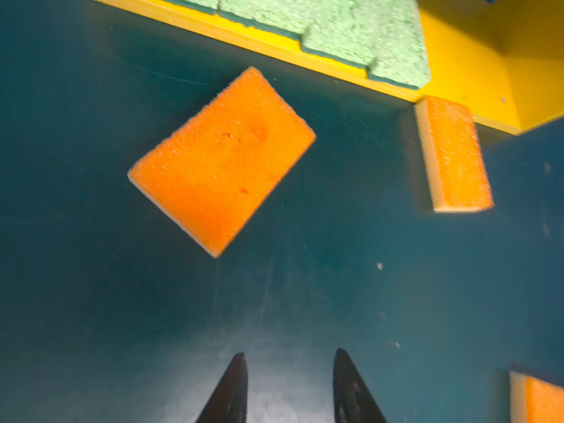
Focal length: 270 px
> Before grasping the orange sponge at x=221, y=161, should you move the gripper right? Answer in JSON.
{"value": false}
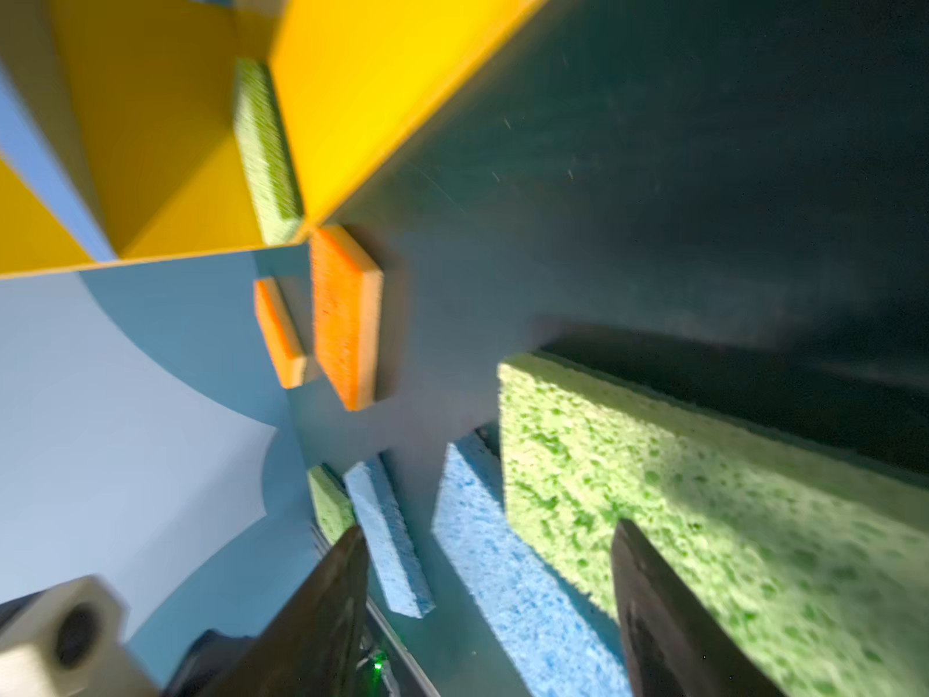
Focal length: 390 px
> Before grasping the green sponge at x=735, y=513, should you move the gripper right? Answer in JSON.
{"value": true}
